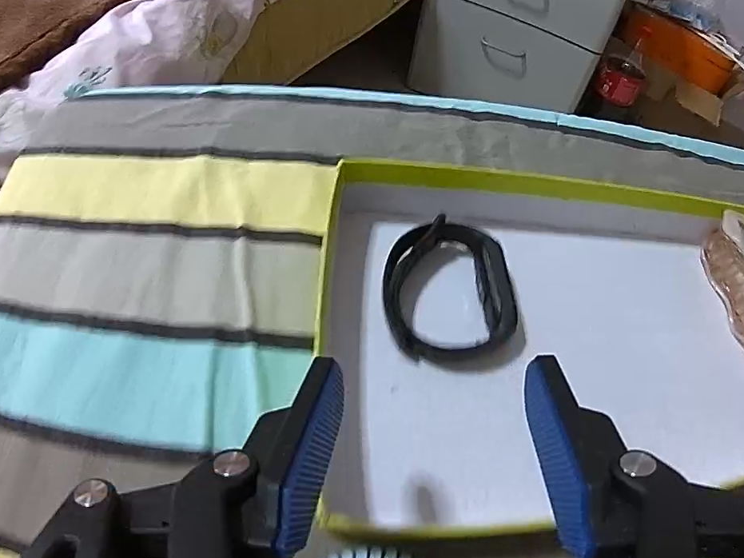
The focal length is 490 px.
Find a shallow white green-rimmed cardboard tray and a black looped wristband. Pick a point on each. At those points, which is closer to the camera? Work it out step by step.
Shallow white green-rimmed cardboard tray: pixel (431, 455), depth ≈ 17.1 cm
Black looped wristband: pixel (494, 285), depth ≈ 20.2 cm
Comparison: 17.1 < 20.2
Closer: shallow white green-rimmed cardboard tray
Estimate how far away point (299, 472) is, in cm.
7.9
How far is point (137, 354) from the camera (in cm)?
16.9
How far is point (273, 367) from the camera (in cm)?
18.0
